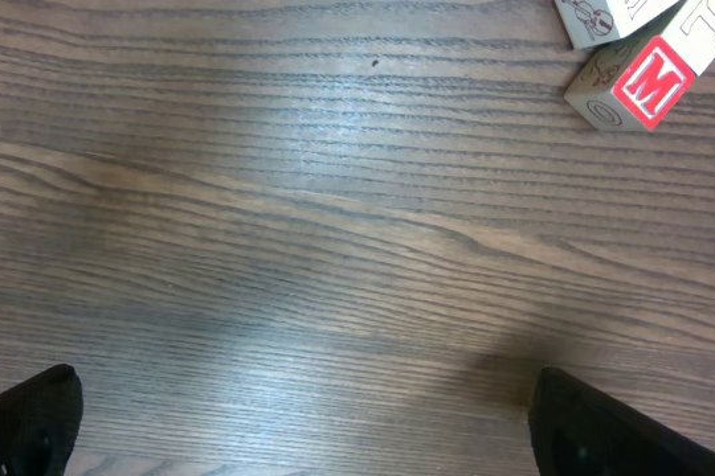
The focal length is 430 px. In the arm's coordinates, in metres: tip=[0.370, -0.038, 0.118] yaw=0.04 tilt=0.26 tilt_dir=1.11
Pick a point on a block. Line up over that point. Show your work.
Block: pixel (632, 83)
Where the gripper would land: (265, 250)
Offset right in the picture ≈ 0.159 m
Offset up in the picture ≈ 0.080 m
Picture right, in the arm's axes = (cos(yaw), sin(yaw)) = (cos(0.04), sin(0.04)) = (0.999, 0.040)
Picture up, in the arm's axes = (-sin(yaw), cos(yaw)) = (-0.040, 0.999)
Move = offset right × picture right + offset up × picture up = 0.159 × (0.999, 0.040) + 0.080 × (-0.040, 0.999) = (0.156, 0.086) m
Target = tip + move = (0.370, -0.038) + (0.156, 0.086) = (0.526, 0.048) m
Distance to move = √(0.156² + 0.086²) = 0.178 m
Lined up before moving (within 0.02 m)? 0.178 ≥ 0.02, so no
